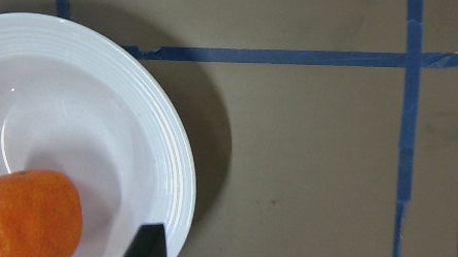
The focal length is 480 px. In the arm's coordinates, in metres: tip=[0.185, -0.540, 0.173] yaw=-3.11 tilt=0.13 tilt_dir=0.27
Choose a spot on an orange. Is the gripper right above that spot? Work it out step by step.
Orange: at (25, 214)
Where the gripper would land: (324, 104)
Offset right in the picture ≈ -0.195 m
Offset up in the picture ≈ -0.063 m
Picture right, in the arm's axes = (cos(yaw), sin(yaw)) = (cos(-3.11), sin(-3.11)) = (-1.000, -0.032)
Picture up, in the arm's axes = (-sin(yaw), cos(yaw)) = (0.032, -1.000)
Move = offset right * picture right + offset up * picture up = -0.195 * (-1.000, -0.032) + (-0.063) * (0.032, -1.000) = (0.193, 0.069) m
Target = tip + move = (0.185, -0.540) + (0.193, 0.069) = (0.378, -0.471) m
Length of the move = sqrt(0.193^2 + 0.069^2) = 0.205 m
Lined up (within 0.02 m)? 0.205 >= 0.02, so no
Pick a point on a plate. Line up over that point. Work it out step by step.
Plate: at (42, 94)
Where the gripper would land: (324, 104)
Offset right in the picture ≈ -0.202 m
Offset up in the picture ≈ 0.009 m
Picture right, in the arm's axes = (cos(yaw), sin(yaw)) = (cos(-3.11), sin(-3.11)) = (-1.000, -0.032)
Picture up, in the arm's axes = (-sin(yaw), cos(yaw)) = (0.032, -1.000)
Move = offset right * picture right + offset up * picture up = -0.202 * (-1.000, -0.032) + 0.009 * (0.032, -1.000) = (0.202, -0.003) m
Target = tip + move = (0.185, -0.540) + (0.202, -0.003) = (0.387, -0.543) m
Length of the move = sqrt(0.202^2 + (-0.003)^2) = 0.202 m
Already lined up (within 0.02 m)? 0.202 >= 0.02, so no
